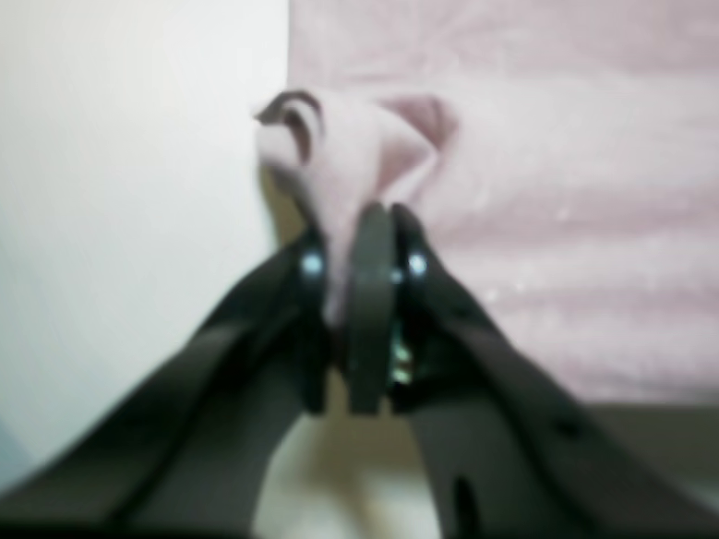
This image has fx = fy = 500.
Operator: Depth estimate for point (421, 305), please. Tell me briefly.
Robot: About 9.3 centimetres from the camera.
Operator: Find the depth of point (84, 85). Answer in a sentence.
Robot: That's 21.4 centimetres.
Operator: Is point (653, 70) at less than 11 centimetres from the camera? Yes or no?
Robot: No
